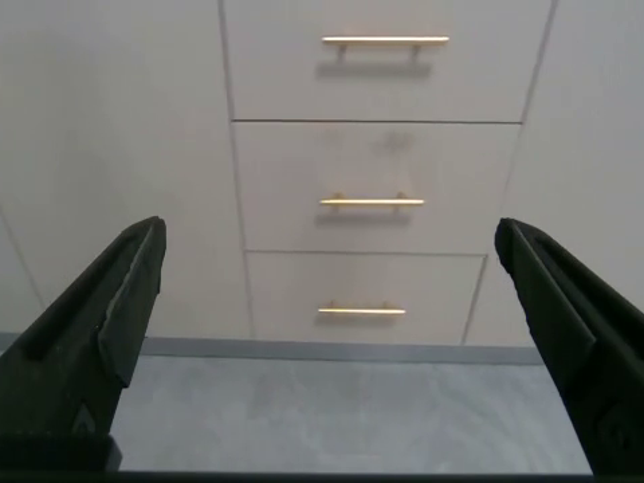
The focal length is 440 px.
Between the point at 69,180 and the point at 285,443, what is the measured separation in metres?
0.582

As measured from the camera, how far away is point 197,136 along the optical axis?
0.622 m

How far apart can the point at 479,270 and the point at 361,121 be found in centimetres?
33.5

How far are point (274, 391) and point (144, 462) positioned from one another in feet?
0.869

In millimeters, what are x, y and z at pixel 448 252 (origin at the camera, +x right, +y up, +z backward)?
(207, -18, -733)

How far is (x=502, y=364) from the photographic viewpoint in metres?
0.944

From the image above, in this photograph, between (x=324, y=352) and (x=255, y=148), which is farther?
(x=324, y=352)

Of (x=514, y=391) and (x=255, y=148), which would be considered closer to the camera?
(x=255, y=148)

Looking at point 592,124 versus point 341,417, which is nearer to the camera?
point 592,124

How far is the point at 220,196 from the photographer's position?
0.679 metres

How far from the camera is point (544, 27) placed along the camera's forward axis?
53.9 centimetres

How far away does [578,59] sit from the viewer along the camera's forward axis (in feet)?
1.838

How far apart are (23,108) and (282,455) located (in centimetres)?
69.4

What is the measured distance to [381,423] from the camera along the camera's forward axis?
835mm

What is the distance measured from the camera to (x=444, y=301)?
0.796m

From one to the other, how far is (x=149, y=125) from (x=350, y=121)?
0.284 m

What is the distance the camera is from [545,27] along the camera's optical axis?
1.768 ft

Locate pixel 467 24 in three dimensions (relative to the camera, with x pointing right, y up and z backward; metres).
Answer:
(0.175, 0.262, -0.536)

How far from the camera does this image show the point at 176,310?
2.710 feet

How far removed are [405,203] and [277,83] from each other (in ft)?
0.822

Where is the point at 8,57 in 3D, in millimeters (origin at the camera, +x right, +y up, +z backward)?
(-416, 245, -561)
